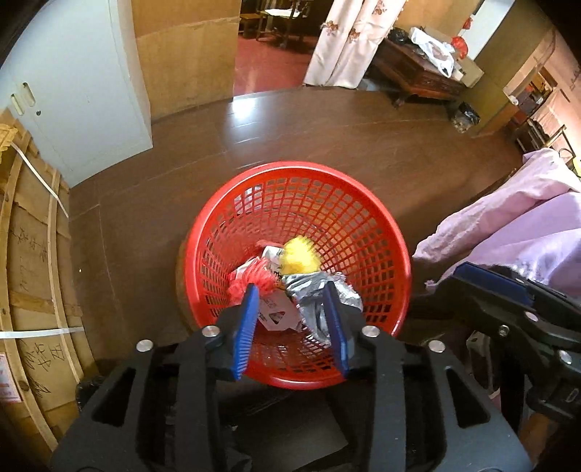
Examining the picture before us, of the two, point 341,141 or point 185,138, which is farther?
point 341,141

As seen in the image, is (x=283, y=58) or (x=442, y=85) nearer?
(x=442, y=85)

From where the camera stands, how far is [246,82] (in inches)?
51.22

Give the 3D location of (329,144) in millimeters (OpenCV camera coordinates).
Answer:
(197, -444, 1060)

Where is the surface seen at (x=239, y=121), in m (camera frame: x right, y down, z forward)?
(-0.263, -0.568, 1.026)

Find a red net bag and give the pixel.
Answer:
(251, 281)

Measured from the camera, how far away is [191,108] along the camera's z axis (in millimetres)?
1025

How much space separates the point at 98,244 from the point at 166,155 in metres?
0.476

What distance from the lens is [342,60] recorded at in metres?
1.222

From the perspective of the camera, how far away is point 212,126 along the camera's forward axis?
0.973 m

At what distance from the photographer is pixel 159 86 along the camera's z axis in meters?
0.840

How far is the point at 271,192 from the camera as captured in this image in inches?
9.04

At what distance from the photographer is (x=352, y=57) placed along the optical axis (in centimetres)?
120.1

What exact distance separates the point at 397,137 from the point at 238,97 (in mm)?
1017

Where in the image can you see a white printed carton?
(276, 312)

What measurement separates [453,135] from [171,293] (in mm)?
2276

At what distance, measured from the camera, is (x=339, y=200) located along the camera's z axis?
240mm

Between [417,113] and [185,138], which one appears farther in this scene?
[417,113]

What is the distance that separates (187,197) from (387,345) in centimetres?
83.1

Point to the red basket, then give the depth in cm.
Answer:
(363, 203), 22.8 cm

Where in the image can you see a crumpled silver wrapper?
(312, 291)
